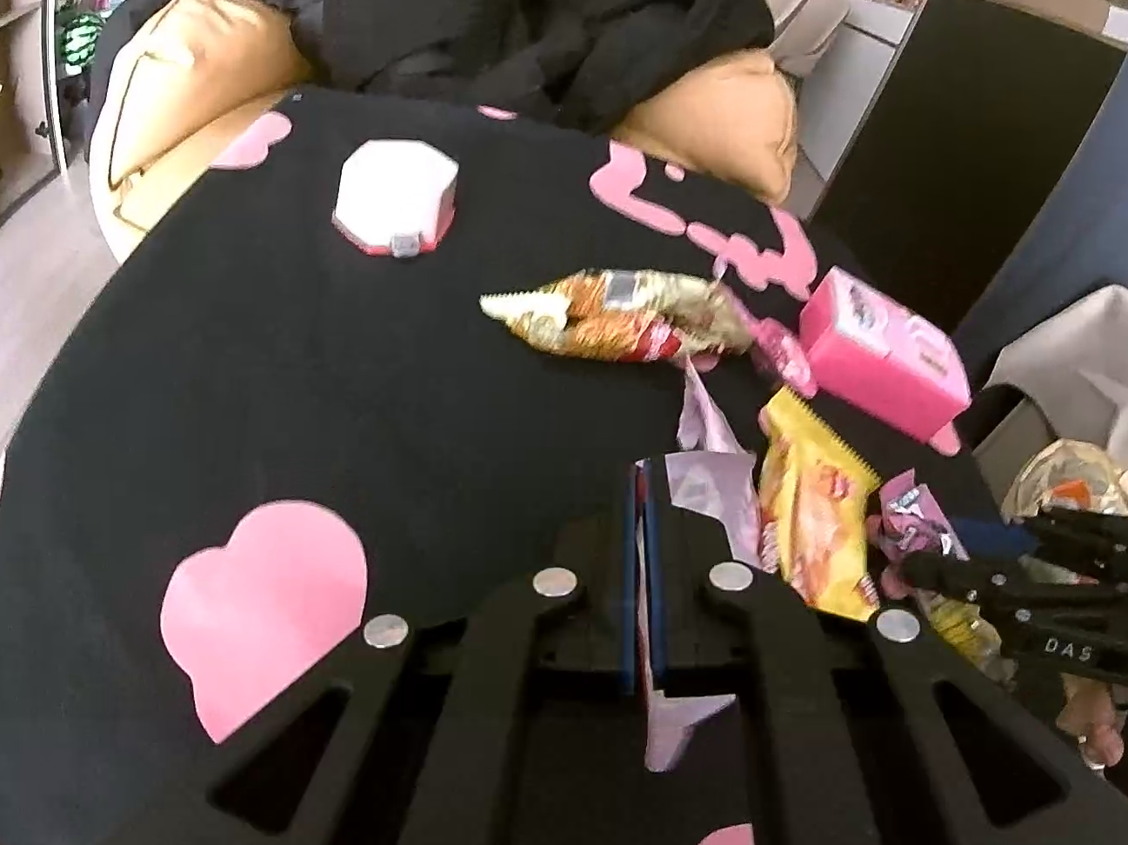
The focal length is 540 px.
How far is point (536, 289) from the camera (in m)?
0.274
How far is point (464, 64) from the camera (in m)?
0.439
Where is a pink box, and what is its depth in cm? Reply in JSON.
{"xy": [871, 352], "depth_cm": 28.5}
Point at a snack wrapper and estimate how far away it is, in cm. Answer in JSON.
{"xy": [610, 316], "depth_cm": 23.9}
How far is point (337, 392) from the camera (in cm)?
18.4
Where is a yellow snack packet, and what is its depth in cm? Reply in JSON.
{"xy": [813, 485], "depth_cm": 22.9}
